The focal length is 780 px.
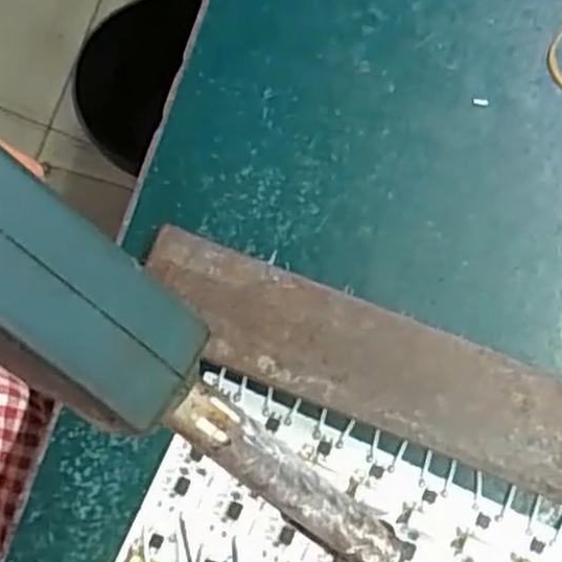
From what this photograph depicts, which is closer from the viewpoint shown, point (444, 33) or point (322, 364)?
point (322, 364)

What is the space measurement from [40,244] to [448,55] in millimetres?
177

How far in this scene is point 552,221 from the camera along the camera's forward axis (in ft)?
0.84

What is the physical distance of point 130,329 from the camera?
15.4cm

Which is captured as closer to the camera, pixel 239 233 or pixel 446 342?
pixel 446 342

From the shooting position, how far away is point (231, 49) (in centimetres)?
27.4

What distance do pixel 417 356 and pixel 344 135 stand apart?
8.1 cm

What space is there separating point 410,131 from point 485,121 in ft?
0.09

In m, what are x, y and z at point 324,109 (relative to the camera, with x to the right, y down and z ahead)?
(0.015, -0.060, 0.267)

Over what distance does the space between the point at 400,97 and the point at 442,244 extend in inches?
2.11

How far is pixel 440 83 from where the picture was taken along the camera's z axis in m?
0.27

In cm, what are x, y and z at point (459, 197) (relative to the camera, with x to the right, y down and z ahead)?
(6.0, -2.8, 26.1)

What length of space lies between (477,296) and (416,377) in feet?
0.13

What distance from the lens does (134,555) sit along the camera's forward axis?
0.25 m

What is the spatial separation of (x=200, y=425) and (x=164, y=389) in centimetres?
2.0

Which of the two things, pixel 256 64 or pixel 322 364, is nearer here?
pixel 322 364

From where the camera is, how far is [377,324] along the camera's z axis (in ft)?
0.79

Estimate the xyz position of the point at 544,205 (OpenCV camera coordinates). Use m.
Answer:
(0.089, -0.026, 0.259)

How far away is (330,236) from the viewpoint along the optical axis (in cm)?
26.2

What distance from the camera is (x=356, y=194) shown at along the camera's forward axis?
262mm

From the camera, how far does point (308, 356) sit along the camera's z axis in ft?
0.79
